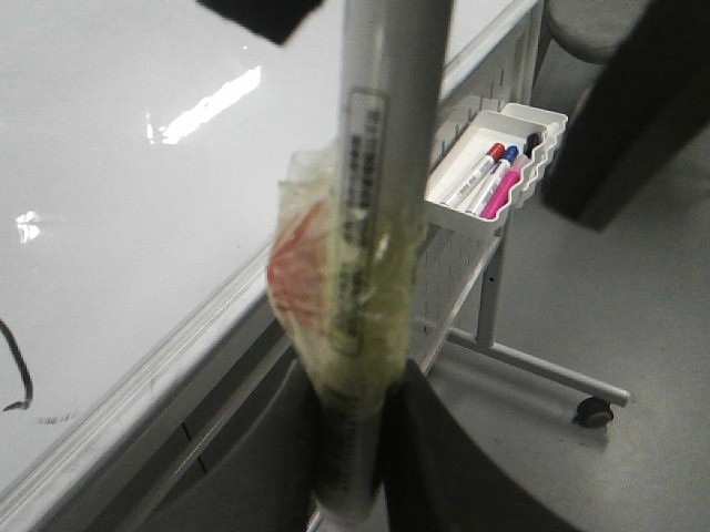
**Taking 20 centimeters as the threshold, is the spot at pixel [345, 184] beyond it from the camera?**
no

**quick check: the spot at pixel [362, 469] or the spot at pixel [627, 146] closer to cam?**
That would be the spot at pixel [627, 146].

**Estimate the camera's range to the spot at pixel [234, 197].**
The spot at pixel [234, 197] sits about 28.3 centimeters away.

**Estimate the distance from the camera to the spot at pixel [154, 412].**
Roughly 23.4 centimeters from the viewpoint.

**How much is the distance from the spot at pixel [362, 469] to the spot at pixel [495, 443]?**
They're about 117.8 centimeters apart.

